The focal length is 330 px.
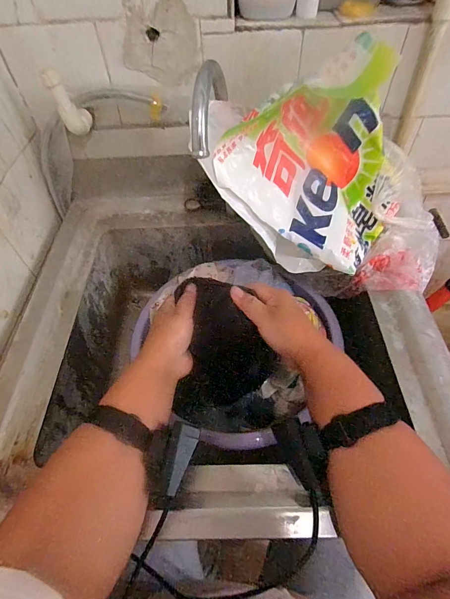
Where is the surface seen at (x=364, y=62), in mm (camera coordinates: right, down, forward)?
(184, -312, 439)

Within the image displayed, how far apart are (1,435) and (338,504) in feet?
1.238

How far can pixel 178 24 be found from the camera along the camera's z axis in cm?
48.0

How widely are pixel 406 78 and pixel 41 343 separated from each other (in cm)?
68.0

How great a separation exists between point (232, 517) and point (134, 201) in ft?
1.787

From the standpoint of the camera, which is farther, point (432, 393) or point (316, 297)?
point (316, 297)

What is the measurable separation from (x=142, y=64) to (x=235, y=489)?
1.999ft

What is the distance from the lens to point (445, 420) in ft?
1.274

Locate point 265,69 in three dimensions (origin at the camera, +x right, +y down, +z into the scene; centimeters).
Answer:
(6.3, -36.1, 52.3)

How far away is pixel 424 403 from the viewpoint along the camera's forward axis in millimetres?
404

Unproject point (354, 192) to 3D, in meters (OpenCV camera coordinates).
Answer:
(0.206, -0.171, 0.533)

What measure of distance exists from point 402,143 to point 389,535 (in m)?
0.595

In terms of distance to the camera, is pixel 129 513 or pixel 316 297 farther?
pixel 316 297

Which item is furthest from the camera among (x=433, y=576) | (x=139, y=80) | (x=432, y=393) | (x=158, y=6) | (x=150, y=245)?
(x=150, y=245)

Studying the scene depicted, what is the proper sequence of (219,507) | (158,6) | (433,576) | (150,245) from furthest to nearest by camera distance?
(150,245), (158,6), (219,507), (433,576)

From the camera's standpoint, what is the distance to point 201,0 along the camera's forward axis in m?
0.461

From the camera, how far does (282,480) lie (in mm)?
360

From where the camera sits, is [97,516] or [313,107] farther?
[313,107]

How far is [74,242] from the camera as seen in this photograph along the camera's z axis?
58.9cm

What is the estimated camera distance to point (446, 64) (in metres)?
0.500

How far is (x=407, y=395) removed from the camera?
1.346 feet

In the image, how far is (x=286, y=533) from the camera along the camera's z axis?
32.9 cm

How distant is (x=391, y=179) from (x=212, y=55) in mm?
330
